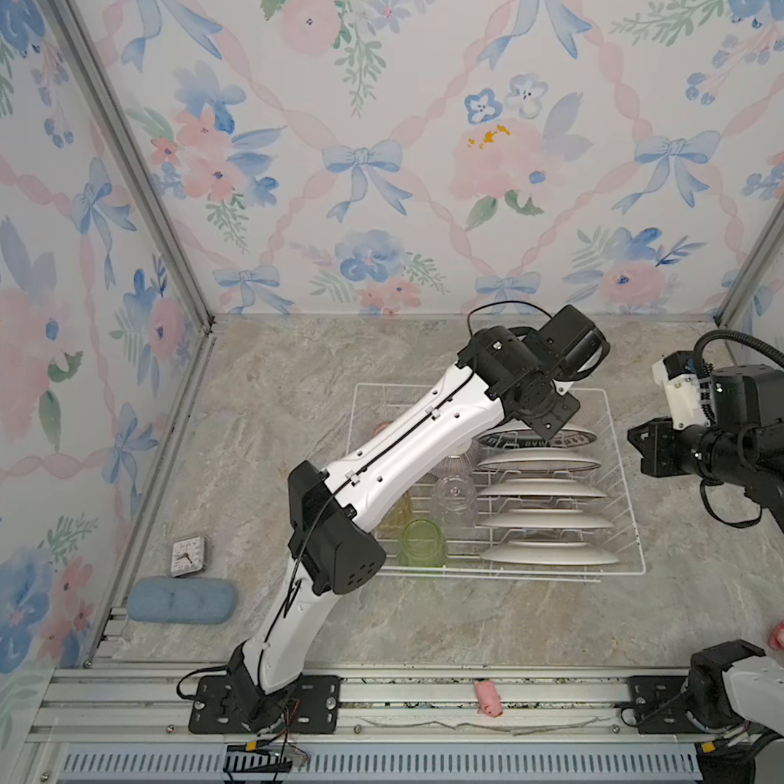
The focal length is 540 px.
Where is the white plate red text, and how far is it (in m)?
(526, 487), 0.845 m
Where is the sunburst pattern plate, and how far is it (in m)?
(540, 463), 0.940 m
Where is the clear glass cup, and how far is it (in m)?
(456, 497), 0.840 m
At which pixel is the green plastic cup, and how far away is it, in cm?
(421, 540), 79.8 cm
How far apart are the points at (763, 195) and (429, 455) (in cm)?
91.6
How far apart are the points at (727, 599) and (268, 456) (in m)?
0.805
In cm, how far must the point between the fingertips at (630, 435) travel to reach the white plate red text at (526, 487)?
18.7
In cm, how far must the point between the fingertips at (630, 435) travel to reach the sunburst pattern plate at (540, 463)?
22.9
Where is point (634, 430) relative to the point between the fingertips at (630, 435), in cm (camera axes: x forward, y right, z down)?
-1.4, 0.0, -0.7
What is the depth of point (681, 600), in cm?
84.9
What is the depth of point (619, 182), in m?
1.016
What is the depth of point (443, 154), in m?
0.976
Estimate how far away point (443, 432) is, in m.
0.513
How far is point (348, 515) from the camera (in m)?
0.486
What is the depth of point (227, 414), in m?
1.066
